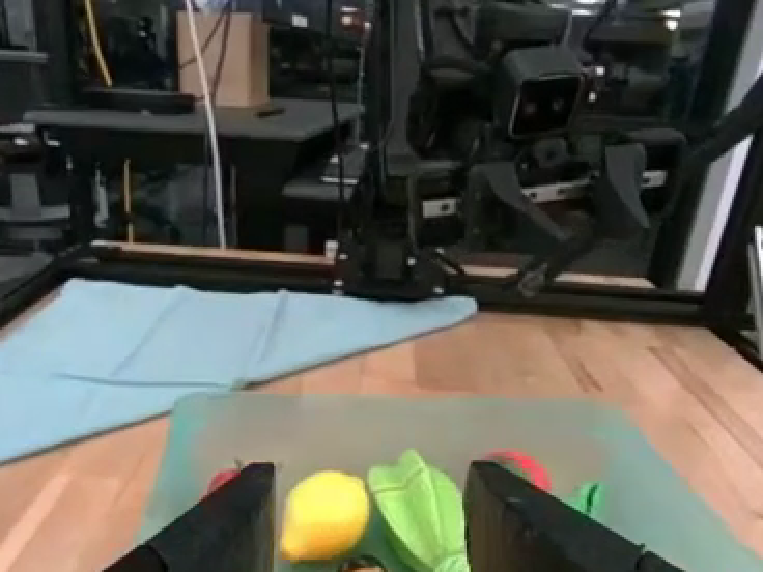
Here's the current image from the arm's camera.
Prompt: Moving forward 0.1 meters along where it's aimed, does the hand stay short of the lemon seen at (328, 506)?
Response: Yes

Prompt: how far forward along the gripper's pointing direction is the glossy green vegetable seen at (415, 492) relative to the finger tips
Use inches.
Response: Looks like 8 inches.

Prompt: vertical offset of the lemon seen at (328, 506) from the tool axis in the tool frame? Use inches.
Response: It's 5 inches down in the gripper's frame.

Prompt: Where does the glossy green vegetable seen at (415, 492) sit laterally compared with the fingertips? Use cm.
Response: Close to 4 centimeters right.

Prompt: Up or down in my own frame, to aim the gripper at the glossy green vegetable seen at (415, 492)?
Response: It's down in the gripper's frame.

